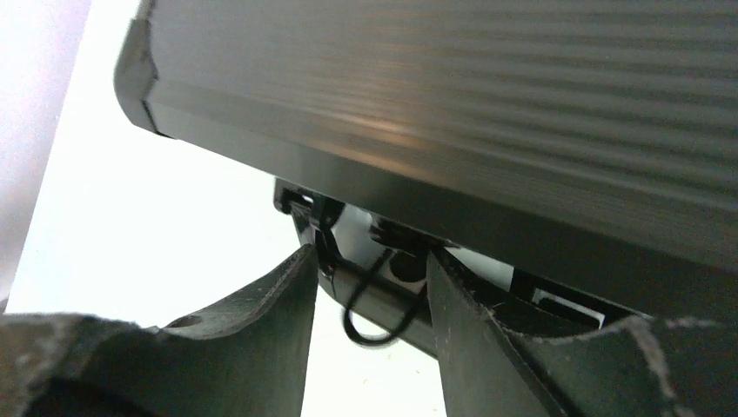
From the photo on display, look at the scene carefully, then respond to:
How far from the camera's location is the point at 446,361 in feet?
0.358

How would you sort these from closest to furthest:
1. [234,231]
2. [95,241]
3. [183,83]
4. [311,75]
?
[311,75], [183,83], [234,231], [95,241]

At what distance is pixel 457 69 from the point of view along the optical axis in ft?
0.291

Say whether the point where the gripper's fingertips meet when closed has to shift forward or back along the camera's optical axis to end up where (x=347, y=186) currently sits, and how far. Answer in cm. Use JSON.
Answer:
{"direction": "back", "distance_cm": 4.2}

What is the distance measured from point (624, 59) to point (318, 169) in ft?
0.256

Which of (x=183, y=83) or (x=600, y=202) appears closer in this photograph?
(x=600, y=202)

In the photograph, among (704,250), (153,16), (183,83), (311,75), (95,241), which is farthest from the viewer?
(95,241)

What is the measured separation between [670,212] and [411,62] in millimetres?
65

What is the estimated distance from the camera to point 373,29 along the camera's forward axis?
104mm

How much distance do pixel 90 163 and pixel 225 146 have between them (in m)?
0.388

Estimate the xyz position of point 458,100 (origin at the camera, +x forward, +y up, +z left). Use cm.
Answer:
(8.7, 2.6, -2.0)

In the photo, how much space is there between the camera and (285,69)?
121 mm

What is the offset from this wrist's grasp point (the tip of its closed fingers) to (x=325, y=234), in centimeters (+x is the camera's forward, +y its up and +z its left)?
(3.7, 0.5, 2.3)

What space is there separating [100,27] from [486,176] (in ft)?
1.921

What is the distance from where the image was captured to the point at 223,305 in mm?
86

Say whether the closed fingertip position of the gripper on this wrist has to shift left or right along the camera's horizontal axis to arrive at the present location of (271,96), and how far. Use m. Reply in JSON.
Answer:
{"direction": "left", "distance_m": 0.032}

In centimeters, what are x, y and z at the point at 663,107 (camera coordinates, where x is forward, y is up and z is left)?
(6.6, 1.8, -5.2)

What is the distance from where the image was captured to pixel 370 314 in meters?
0.182

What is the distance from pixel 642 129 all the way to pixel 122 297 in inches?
15.84

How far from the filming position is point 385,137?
3.81 inches

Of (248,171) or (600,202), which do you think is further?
(248,171)

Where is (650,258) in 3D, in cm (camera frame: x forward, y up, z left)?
(6.5, -0.8, -4.9)

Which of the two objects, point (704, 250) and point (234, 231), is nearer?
point (704, 250)

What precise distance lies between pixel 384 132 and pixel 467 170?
2.5cm

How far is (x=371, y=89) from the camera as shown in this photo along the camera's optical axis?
101mm

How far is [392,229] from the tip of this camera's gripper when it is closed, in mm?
16

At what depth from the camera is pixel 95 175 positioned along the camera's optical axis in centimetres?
41.0
